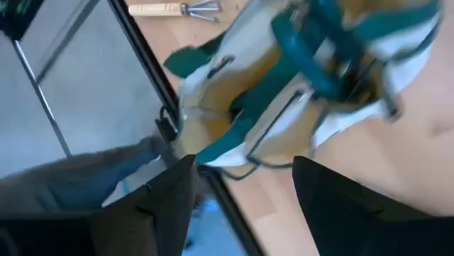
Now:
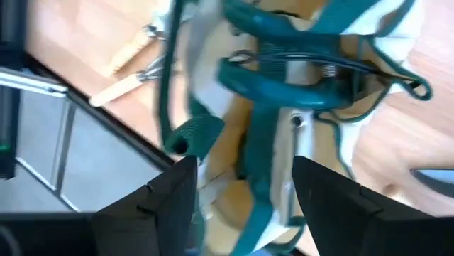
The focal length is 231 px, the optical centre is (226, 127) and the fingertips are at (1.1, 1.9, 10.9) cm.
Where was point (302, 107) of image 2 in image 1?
[313, 81]
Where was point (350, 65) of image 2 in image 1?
[360, 72]
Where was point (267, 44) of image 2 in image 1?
[314, 22]
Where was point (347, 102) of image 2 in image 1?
[342, 98]
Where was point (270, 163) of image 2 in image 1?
[262, 111]
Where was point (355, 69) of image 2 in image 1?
[360, 79]
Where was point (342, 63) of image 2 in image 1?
[356, 68]
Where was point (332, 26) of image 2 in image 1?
[367, 32]
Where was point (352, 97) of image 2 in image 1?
[347, 97]
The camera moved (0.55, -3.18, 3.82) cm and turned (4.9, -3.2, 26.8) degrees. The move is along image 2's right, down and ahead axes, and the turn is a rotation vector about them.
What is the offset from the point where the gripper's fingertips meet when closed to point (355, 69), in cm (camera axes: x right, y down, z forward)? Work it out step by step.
In image 1: (360, 79)
Lens distortion: small
Corrected for the turn = (360, 79) rotated by (-4.9, 3.2, -26.8) degrees = (341, 39)
Disparity in y = 39 - 69 = -30 px
Pixels from centre = 39 - 127 = -88 px
Depth = (focal length × move down - pixels from centre × move ahead) / disparity = (231 × (-3.18) - (-88) × 3.82) / (-30) = (-734.58 - (-336.16)) / (-30) = -398.42 / (-30) = 13.3 cm
Right of the camera = (x - centre x) × depth / focal length = (355 - 226) × 13.3 / 231 = 7.4 cm
Down from the camera = (y - centre y) × depth / focal length = (69 - 127) × 13.3 / 231 = -3.3 cm
Offset = (right, down, depth) - fingertips = (7.4, -3.3, 13.3) - (1.1, 1.9, 10.9) = (6.3, -5.2, 2.4) cm
Would closing now pinch that exact spot? no
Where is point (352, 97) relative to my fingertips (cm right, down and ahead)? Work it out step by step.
In image 1: (347, 97)
Lens distortion: small
Corrected for the turn = (347, 97) rotated by (-4.9, 3.2, -26.8) degrees = (339, 61)
Disparity in y = 61 - 97 = -36 px
Pixels from centre = 61 - 127 = -66 px
Depth = (focal length × move down - pixels from centre × move ahead) / disparity = (231 × (-3.18) - (-66) × 3.82) / (-36) = (-734.58 - (-252.12)) / (-36) = -482.46 / (-36) = 13.4 cm
Right of the camera = (x - centre x) × depth / focal length = (352 - 226) × 13.4 / 231 = 7.3 cm
Down from the camera = (y - centre y) × depth / focal length = (97 - 127) × 13.4 / 231 = -1.7 cm
Offset = (right, down, depth) - fingertips = (7.3, -1.7, 13.4) - (1.1, 1.9, 10.9) = (6.2, -3.6, 2.5) cm
Would closing now pinch that exact spot? no
